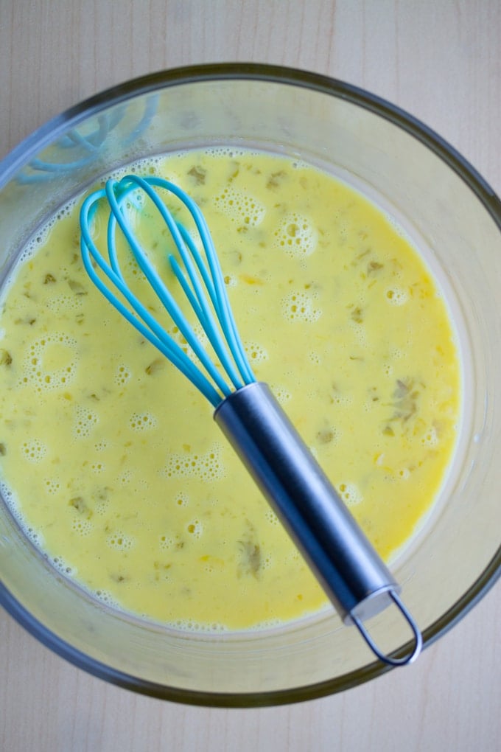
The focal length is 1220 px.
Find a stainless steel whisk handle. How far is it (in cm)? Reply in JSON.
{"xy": [311, 511], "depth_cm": 42.1}
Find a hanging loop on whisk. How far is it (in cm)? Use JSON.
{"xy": [378, 649], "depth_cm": 43.1}
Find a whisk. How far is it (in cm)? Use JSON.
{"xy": [242, 397], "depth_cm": 43.6}
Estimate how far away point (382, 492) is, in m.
0.506
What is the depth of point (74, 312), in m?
0.501
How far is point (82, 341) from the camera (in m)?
0.501
